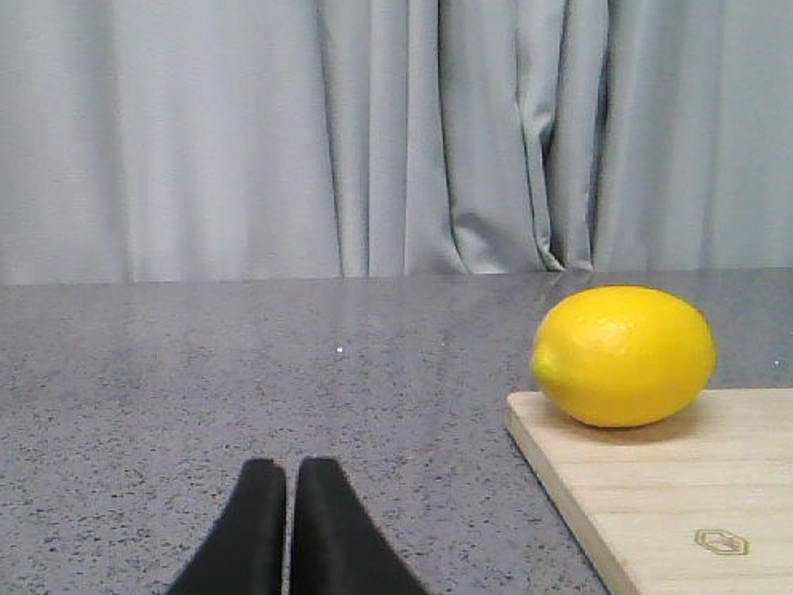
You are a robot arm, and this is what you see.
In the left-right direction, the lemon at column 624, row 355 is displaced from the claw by 14.7 cm to the right.
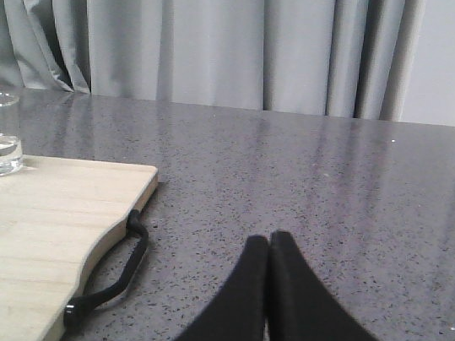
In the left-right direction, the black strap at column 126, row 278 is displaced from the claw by 8.7 cm to the left.
